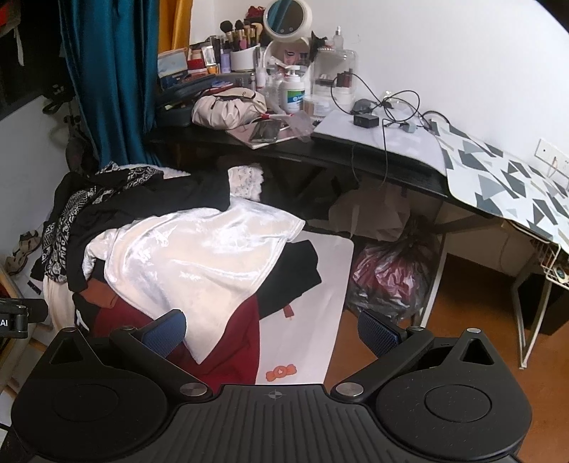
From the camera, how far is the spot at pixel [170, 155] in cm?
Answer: 97.6 cm
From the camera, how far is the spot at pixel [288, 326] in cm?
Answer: 56.2 cm
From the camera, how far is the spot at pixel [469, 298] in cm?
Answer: 112.8 cm
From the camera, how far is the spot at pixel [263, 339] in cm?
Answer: 53.9 cm
